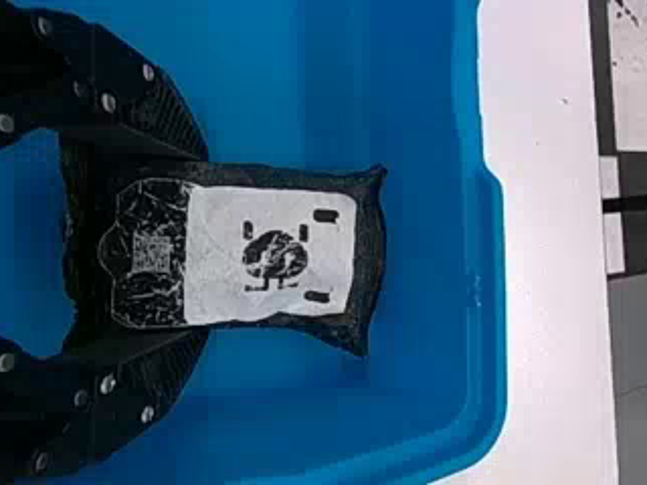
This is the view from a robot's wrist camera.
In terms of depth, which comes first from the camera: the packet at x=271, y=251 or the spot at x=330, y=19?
the packet at x=271, y=251
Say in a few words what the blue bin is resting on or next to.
a white surface
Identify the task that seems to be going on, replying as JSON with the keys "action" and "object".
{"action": "gripping", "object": "black and white packet"}
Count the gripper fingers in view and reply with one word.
Two
